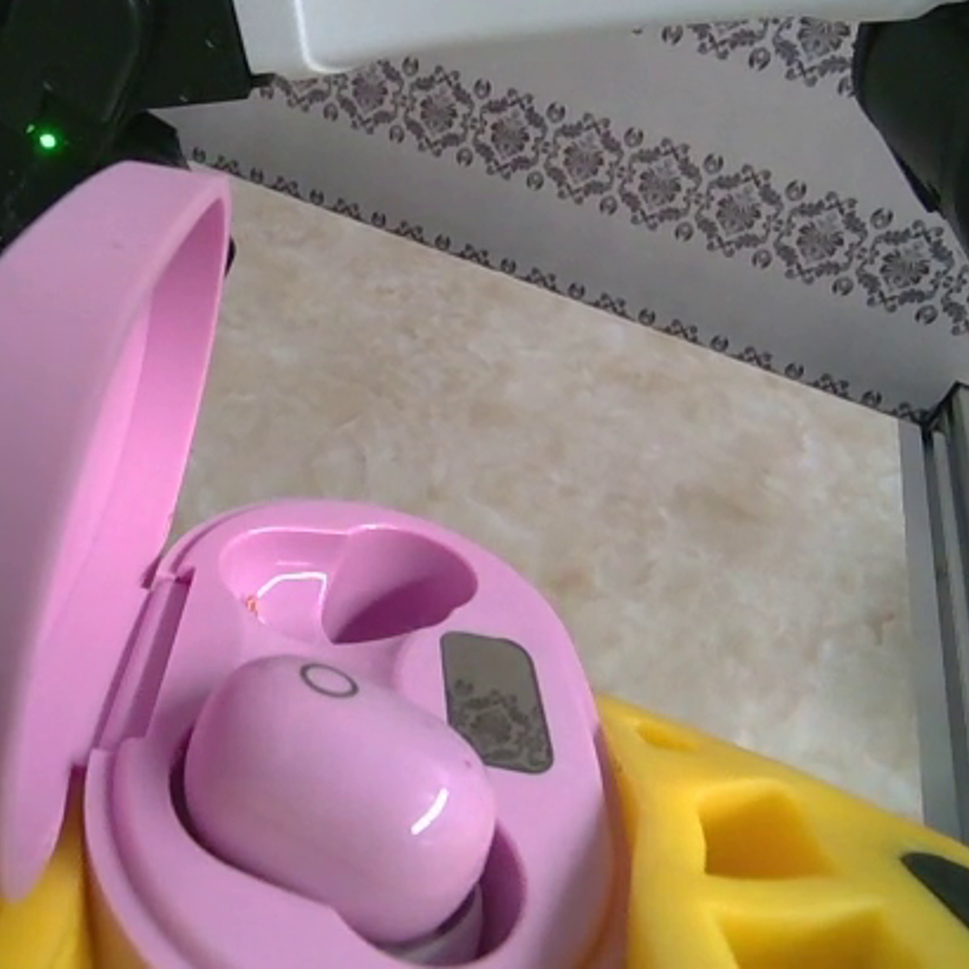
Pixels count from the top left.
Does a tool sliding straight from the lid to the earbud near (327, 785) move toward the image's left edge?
no
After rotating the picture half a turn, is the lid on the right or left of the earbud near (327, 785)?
right
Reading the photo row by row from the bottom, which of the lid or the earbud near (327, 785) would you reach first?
the earbud
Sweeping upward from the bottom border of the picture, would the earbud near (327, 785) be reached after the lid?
no
